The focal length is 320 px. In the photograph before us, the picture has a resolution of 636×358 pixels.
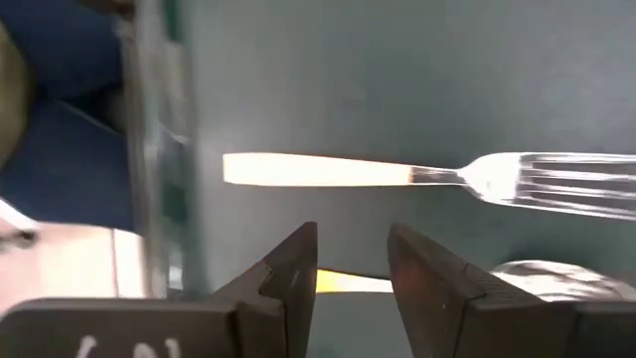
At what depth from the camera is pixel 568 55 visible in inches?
5.25

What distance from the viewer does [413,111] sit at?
0.539ft

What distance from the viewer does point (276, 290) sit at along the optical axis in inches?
2.43

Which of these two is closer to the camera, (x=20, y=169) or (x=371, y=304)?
(x=371, y=304)

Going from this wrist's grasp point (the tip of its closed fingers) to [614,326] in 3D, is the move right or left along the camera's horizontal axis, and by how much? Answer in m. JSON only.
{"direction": "right", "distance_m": 0.020}

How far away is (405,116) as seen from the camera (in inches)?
6.54

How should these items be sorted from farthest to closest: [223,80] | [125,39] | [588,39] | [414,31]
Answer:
[125,39]
[223,80]
[414,31]
[588,39]

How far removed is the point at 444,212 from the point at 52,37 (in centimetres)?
71.1

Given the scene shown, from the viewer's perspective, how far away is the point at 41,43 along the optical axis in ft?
1.79

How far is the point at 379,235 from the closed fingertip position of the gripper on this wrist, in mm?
71

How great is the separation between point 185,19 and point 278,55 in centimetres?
9.7

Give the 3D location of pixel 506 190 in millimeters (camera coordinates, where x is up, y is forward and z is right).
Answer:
(-4, 146, 84)

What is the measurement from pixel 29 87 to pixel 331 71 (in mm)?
641

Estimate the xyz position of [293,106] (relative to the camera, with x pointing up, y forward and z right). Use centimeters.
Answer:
(4.6, 19.8, -1.7)

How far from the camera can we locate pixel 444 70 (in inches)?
6.17

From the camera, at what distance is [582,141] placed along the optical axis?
0.434ft

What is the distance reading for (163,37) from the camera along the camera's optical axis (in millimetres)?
247

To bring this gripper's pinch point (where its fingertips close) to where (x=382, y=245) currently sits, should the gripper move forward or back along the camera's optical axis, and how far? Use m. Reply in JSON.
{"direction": "forward", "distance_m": 0.066}

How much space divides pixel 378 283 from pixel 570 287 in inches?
3.42

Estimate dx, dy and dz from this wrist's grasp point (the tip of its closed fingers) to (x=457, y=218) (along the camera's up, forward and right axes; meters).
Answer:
(0.000, 0.048, 0.056)

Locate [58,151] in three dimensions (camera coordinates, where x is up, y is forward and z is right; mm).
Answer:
(52, 552, -458)

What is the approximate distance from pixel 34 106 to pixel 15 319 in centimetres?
72.6

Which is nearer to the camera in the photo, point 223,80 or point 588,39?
point 588,39

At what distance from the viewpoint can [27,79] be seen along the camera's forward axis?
0.55 metres

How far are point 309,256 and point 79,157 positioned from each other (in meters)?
0.64

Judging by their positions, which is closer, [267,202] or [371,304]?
[371,304]

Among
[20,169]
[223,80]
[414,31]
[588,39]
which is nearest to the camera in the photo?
[588,39]
